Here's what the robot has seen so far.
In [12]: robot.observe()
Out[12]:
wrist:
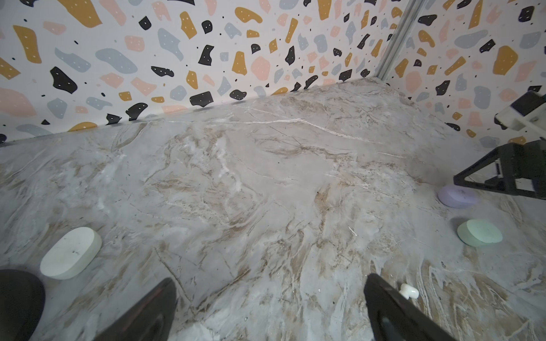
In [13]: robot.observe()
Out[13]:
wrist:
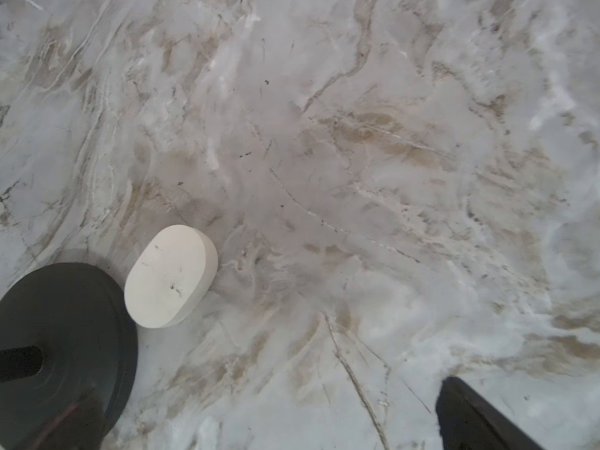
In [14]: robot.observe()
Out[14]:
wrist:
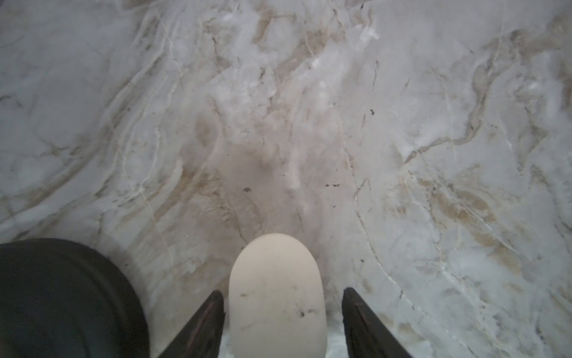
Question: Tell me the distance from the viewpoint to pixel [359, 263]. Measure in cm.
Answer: around 11.2 centimetres

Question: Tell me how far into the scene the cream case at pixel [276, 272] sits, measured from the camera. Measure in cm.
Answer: around 7.8 centimetres

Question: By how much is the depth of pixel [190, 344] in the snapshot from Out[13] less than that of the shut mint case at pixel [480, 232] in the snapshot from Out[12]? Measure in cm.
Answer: 11.0 centimetres

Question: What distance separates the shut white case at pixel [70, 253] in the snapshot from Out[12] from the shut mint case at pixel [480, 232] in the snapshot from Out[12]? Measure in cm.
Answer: around 60.4 centimetres

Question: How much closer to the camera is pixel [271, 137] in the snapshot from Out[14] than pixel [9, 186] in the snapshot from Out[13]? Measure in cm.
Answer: 13.5 centimetres

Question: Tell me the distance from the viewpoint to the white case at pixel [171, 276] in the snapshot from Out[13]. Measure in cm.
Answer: around 18.9 centimetres

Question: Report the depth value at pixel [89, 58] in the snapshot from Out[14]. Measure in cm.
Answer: around 12.2 centimetres

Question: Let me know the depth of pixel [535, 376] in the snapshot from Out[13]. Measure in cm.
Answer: around 17.5 centimetres

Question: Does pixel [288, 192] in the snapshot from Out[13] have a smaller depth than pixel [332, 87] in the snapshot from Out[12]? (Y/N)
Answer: Y

